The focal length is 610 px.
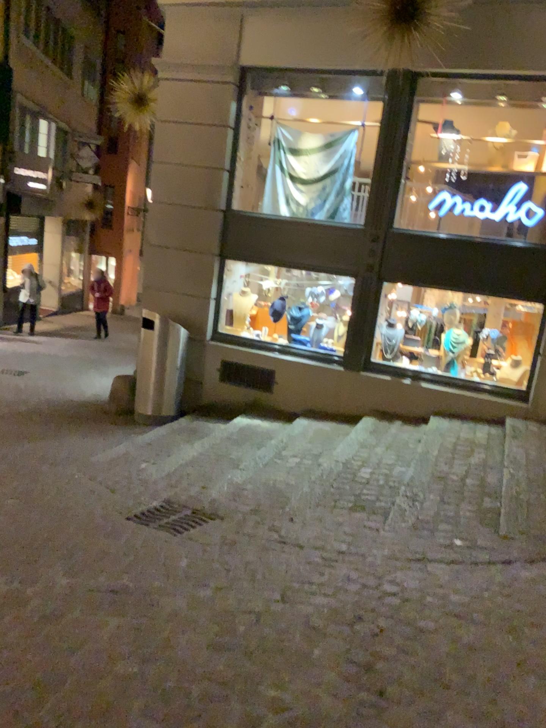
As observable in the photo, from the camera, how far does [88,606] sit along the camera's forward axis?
2.49 m

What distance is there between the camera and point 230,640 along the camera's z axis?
2291mm

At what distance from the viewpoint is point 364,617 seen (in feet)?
8.24

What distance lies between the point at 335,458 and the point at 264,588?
2.04 m

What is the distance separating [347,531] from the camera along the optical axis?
344 cm

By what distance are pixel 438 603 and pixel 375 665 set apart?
23.4 inches

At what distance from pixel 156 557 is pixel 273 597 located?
0.69 m

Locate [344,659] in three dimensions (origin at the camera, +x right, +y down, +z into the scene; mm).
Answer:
(262, 1104, 2199)

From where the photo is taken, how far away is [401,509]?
3734 mm

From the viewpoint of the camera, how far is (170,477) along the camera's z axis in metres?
4.32

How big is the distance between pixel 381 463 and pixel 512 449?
107cm

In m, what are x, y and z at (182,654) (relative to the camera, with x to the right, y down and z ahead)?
(-0.32, 1.07, 2.18)

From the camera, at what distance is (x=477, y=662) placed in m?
2.20

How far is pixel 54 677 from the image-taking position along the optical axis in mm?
2018

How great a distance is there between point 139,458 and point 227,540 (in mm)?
1696

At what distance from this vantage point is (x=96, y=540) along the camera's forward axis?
3209 millimetres

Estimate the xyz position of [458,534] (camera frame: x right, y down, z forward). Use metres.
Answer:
(1.03, 0.99, 3.37)
